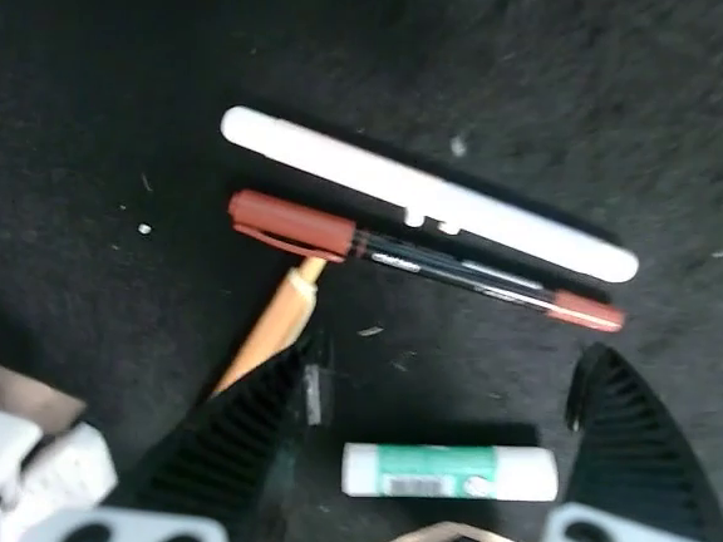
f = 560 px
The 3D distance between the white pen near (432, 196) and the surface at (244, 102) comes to 3 inches.
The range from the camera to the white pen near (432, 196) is 7 inches.
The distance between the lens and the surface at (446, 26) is 7 inches.
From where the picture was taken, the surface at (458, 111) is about 7 inches away.
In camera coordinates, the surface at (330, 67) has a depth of 7 inches.
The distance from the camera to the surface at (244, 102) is 7 inches.
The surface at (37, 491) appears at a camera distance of 8 inches.
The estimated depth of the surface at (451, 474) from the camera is 9 inches.
